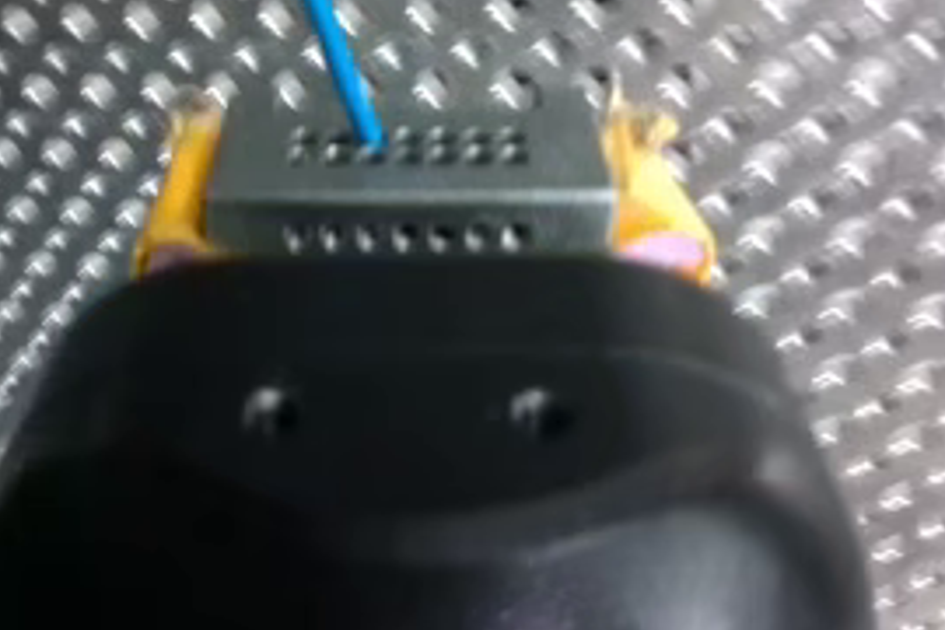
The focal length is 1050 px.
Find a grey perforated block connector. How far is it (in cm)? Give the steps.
Location: (484, 180)
Opposite edges: (214, 176), (606, 169)
Apparent span = √((606 − 214)² + (176 − 169)²) = 392 px
Real span ≈ 4.6 cm
Depth = focal length × real span ÷ apparent span = 1050 × 4.6 ÷ 392 = 12.3 cm
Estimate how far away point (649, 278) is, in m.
0.090
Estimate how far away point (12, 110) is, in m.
0.313
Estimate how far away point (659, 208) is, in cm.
12.7
